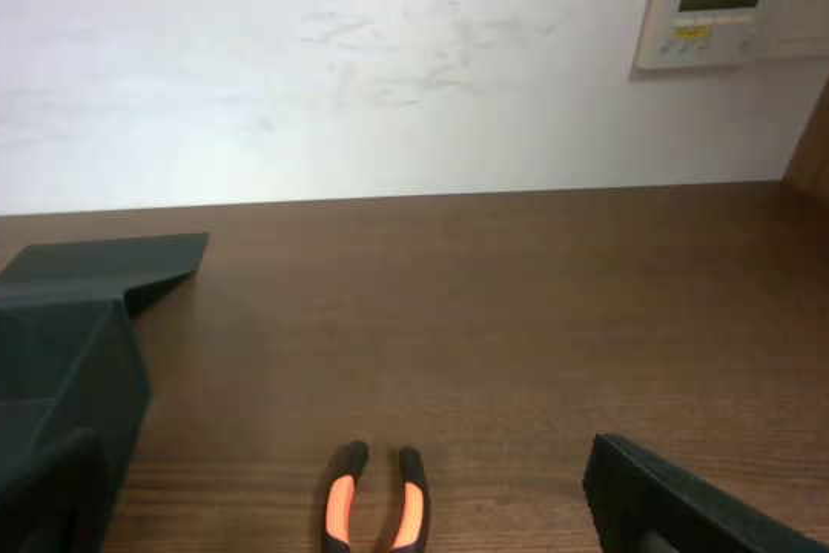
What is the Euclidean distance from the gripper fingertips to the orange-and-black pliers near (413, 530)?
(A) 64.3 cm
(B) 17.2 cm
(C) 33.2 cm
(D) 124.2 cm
(B)
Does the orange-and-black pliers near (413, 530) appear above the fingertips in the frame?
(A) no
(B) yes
(A)
